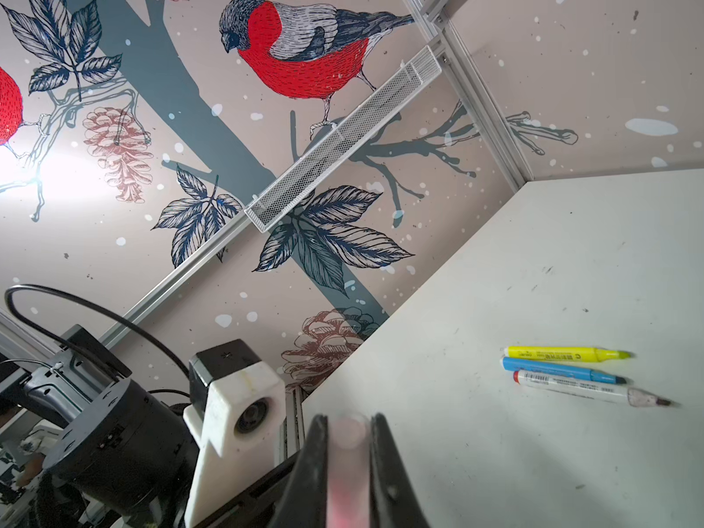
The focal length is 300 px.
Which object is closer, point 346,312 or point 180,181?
point 180,181

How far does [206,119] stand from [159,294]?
0.342m

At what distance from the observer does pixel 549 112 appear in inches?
23.02

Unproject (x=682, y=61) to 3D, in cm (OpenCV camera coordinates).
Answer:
(43.3, -25.0, 38.9)

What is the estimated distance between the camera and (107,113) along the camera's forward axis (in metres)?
0.549

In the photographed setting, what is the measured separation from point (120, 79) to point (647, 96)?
0.884 meters

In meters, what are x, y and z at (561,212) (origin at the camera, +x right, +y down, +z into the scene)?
(0.376, -0.087, 0.534)

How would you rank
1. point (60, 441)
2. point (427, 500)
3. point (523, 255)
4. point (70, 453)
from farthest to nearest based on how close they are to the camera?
point (523, 255), point (427, 500), point (60, 441), point (70, 453)

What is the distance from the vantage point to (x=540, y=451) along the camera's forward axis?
0.300 metres

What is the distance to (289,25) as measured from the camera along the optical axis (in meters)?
0.591

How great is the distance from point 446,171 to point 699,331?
519 millimetres

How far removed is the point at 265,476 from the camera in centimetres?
18.1

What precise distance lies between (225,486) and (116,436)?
0.079m

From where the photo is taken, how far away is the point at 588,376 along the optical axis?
0.308 m

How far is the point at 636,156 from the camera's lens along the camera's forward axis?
0.508 meters

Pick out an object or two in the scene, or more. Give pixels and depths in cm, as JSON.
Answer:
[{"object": "yellow pen", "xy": [562, 354], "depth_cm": 34.2}, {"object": "white pen", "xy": [581, 388], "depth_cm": 30.2}]

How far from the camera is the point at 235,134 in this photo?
1.981ft

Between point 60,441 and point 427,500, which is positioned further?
point 427,500
